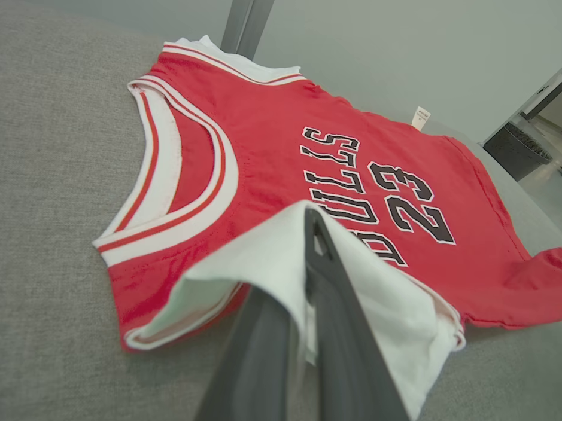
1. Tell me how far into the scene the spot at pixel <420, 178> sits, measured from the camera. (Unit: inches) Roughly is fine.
Maybe 13 in.
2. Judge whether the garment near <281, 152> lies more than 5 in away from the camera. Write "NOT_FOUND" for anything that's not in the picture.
yep
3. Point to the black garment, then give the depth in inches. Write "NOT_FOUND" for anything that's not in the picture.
NOT_FOUND
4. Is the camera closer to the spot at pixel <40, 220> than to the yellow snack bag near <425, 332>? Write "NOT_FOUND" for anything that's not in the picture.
NOT_FOUND
